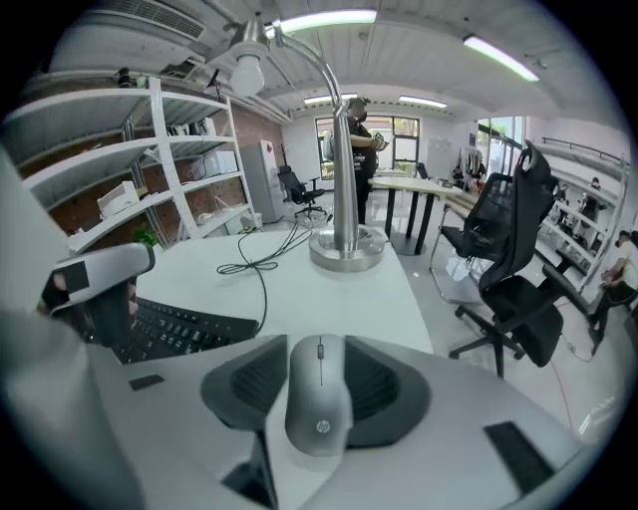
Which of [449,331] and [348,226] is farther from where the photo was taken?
[449,331]

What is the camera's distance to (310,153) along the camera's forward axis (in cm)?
426.6

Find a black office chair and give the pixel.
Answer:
(509,268)

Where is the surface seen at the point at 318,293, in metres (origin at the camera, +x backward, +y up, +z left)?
(-0.220, -0.046, 0.000)

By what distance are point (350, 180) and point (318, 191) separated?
107.44 inches

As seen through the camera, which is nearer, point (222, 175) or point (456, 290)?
point (456, 290)

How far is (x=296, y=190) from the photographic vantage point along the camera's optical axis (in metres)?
2.480

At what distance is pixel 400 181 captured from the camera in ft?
4.274

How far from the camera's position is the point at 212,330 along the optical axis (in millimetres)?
152

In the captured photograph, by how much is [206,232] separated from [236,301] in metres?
1.348

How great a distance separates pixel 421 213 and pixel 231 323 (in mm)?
3416

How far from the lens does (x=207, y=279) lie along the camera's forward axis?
277 mm

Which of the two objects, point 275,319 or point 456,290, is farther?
point 456,290

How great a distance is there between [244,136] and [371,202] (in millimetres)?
3117

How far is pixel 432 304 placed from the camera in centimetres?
98.2

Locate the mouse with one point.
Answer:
[320, 397]

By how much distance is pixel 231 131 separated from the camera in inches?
50.45

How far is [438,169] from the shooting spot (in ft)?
11.984

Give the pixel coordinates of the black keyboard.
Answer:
[164, 333]

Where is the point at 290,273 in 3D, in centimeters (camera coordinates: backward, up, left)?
(-26.6, -2.0, 4.9)
